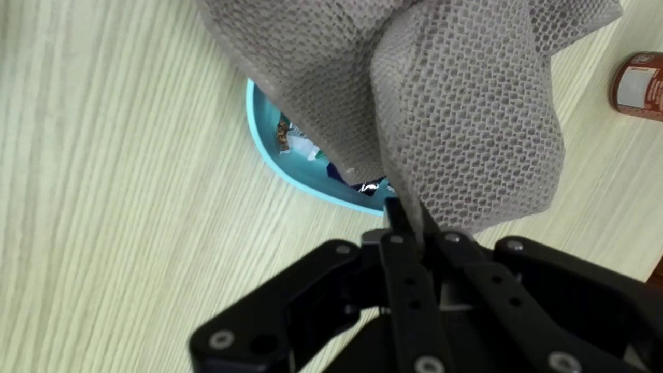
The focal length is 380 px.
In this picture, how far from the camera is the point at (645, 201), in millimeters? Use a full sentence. The point at (645, 201) lies at roughly 429 millimetres from the camera.
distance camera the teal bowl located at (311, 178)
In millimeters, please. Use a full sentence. The z-distance from the camera to the teal bowl located at (311, 178) is 249 millimetres.
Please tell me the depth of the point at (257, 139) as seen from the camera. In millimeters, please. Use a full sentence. Seen from the camera, the point at (257, 139) lies at a depth of 220 millimetres.
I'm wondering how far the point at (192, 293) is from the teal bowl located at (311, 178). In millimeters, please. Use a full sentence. As the crow flies, the teal bowl located at (311, 178) to the point at (192, 293) is 124 millimetres.
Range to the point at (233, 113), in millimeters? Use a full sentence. The depth of the point at (233, 113) is 241 millimetres.
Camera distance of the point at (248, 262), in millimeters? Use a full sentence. The camera sees the point at (248, 262) at a depth of 283 millimetres.
